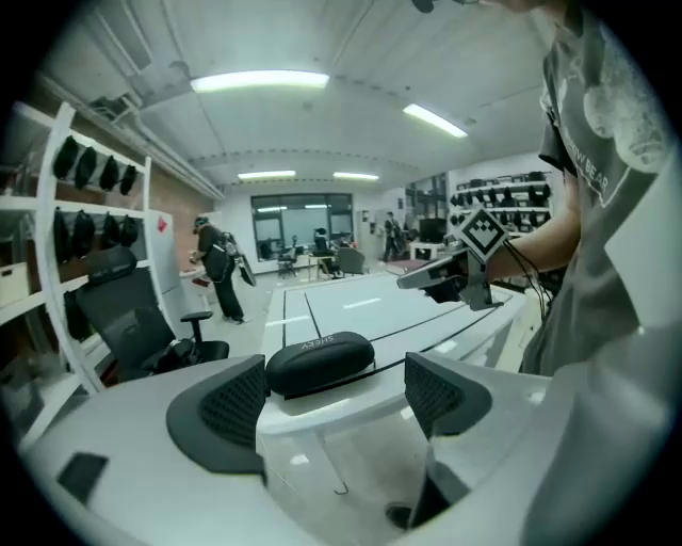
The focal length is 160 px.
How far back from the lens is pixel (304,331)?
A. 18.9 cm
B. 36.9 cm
B. 36.9 cm
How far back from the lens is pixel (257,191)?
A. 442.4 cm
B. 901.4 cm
A. 442.4 cm
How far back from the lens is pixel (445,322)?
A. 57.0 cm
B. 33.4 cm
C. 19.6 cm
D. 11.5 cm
B. 33.4 cm
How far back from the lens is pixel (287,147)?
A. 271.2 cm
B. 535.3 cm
A. 271.2 cm
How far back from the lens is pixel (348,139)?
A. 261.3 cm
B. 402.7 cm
A. 261.3 cm
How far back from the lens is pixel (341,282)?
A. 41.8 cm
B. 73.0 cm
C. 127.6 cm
B. 73.0 cm
